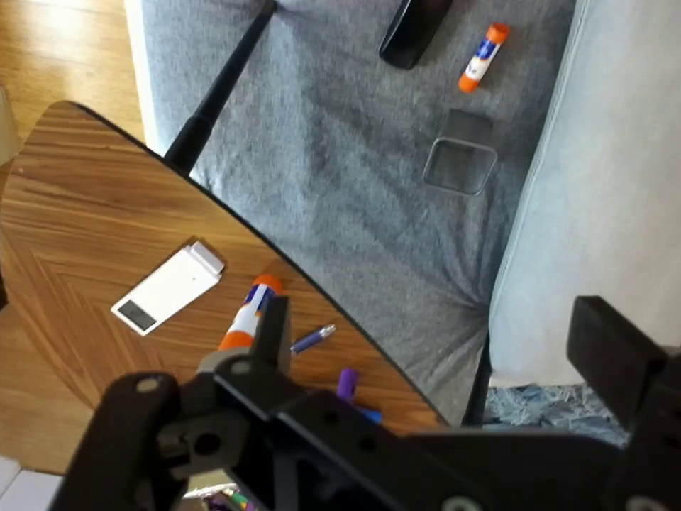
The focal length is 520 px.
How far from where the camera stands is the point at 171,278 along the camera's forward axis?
0.490m

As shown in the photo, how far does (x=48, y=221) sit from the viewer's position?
496 mm

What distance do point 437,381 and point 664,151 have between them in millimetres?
680

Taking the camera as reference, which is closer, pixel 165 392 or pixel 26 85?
pixel 165 392

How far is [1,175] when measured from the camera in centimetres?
162.6

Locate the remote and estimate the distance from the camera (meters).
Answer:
(168, 287), 0.496 meters

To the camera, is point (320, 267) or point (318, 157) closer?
point (318, 157)

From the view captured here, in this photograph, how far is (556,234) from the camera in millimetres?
737

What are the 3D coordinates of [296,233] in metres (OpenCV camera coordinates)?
(-0.088, -0.043, 1.027)

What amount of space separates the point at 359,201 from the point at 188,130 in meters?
0.446

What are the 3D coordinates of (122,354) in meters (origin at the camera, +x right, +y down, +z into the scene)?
(-0.244, 0.111, 0.578)

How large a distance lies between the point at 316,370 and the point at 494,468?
45.7cm

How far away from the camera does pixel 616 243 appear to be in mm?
713

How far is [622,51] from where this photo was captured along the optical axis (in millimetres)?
616

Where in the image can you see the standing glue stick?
(249,316)

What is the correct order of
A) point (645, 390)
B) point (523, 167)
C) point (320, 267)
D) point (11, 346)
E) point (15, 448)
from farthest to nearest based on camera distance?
point (15, 448), point (11, 346), point (320, 267), point (523, 167), point (645, 390)

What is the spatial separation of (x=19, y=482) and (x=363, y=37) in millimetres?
2676

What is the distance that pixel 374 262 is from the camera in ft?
3.374

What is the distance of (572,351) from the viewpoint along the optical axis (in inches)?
6.29
